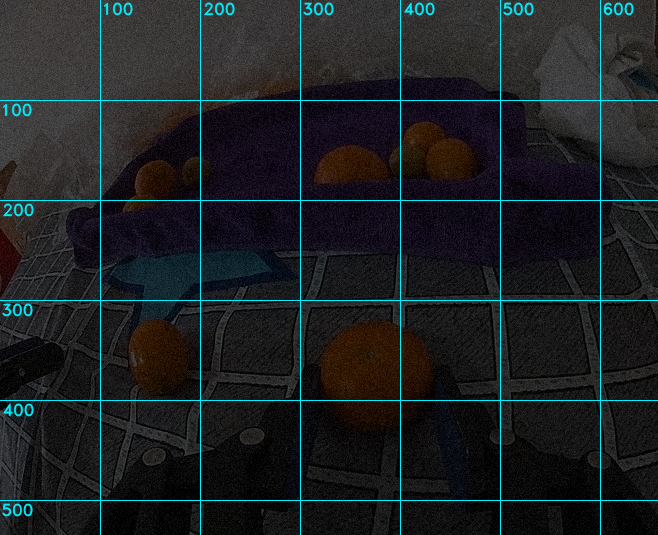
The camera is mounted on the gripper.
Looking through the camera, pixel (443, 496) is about 3.4 in away.
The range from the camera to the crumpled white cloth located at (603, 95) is 6.4 in.
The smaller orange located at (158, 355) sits 5.2 in from the camera.
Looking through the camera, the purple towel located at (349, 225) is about 6.6 in away.
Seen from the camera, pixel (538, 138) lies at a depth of 8.7 in.
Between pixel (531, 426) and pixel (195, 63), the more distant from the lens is pixel (195, 63).
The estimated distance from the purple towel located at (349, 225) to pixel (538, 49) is 14.2 in.
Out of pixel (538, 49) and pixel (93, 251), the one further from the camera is pixel (538, 49).
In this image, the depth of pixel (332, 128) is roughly 11.6 in.
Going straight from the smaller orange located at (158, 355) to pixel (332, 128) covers 9.7 in.
